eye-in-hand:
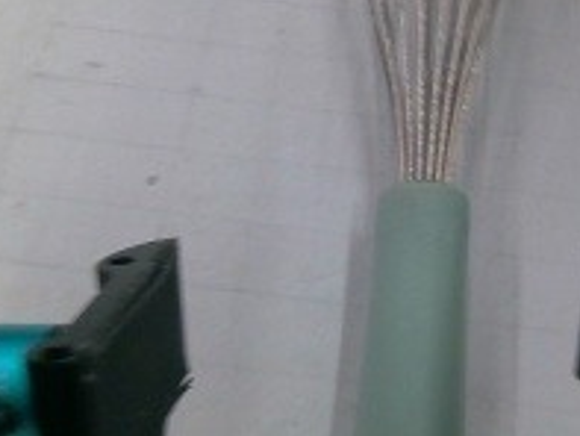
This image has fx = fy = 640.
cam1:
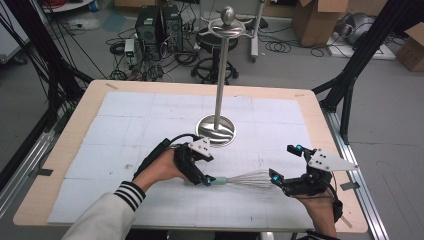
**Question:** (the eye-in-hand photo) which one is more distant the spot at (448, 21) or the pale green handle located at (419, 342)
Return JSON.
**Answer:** {"answer": "spot at (448, 21)"}

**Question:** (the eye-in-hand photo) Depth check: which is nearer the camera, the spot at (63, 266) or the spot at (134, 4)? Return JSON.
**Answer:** {"answer": "spot at (63, 266)"}

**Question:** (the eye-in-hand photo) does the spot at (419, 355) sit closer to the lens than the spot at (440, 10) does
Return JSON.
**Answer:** {"answer": true}

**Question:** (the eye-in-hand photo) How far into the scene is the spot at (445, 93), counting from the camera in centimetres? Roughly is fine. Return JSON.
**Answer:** {"answer_cm": 19}

